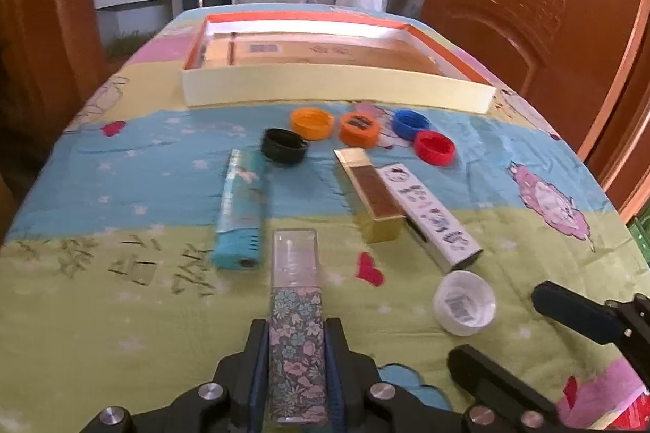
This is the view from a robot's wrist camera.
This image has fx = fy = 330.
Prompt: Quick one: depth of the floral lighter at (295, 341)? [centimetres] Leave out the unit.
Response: 10.8

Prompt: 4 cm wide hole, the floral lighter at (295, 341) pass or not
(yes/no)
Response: Yes

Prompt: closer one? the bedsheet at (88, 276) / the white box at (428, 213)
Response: bedsheet

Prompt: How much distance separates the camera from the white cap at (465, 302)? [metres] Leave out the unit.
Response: 0.145

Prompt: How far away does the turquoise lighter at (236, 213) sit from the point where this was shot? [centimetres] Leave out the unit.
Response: 16.0

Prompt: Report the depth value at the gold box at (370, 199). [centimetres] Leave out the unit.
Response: 16.5

